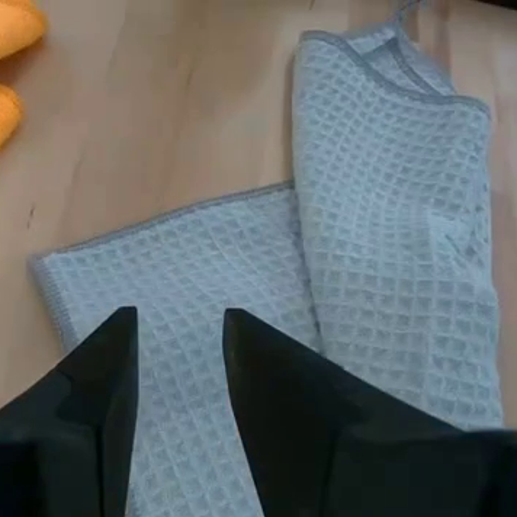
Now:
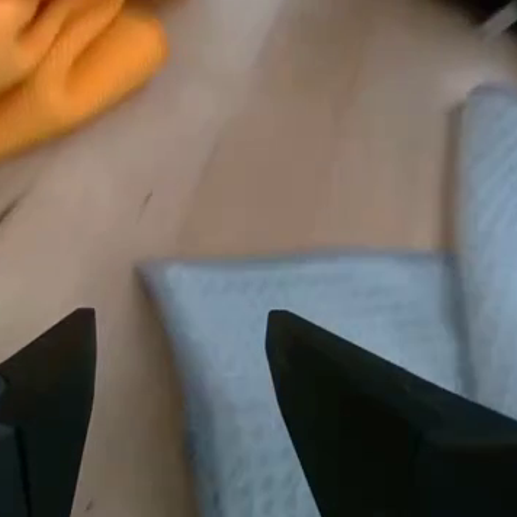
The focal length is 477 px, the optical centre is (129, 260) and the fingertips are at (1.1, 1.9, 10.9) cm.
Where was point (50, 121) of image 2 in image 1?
out of view
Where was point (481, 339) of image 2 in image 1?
[316, 254]
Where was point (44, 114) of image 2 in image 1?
out of view
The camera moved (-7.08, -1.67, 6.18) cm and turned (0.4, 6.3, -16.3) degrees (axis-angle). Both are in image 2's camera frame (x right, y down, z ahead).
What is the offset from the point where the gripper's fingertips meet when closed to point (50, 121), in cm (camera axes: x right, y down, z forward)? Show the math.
Match in image 1: out of view, so can't triangulate
Estimated depth ≈ 15.4 cm
Right of the camera = (x - centre x) · depth / focal length = (50 - 129) · 15.4 / 477 = -2.6 cm
Down from the camera = (y - centre y) · depth / focal length = (121 - 260) · 15.4 / 477 = -4.5 cm
Offset = (right, down, depth) - fingertips = (-2.6, -4.5, 15.4) - (1.1, 1.9, 10.9) = (-3.7, -6.4, 4.5) cm
Between the fingers? no
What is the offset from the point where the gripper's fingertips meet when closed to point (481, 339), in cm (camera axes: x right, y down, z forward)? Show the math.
Match in image 1: (316, 254)
Lens distortion: small
Without the rotation = (316, 254) rotated by (-0.4, -6.3, 16.3) degrees = (252, 301)
Disparity in x = 252 - 481 = -229 px
Pixels from centre = 252 - 129 = 123 px
Depth = (focal length · move right - pixels from centre · move ahead) / disparity = (477 · (-7.08) - 123 · 6.18) / (-229) = (-3377.16 - 760.14) / (-229) = -4137.3 / (-229) = 18.1 cm
Right of the camera ≈ 13.6 cm
Down from the camera ≈ 3.0 cm
Offset = (right, down, depth) - fingertips = (13.6, 3.0, 18.1) - (1.1, 1.9, 10.9) = (12.5, 1.1, 7.2) cm
Between the fingers? no
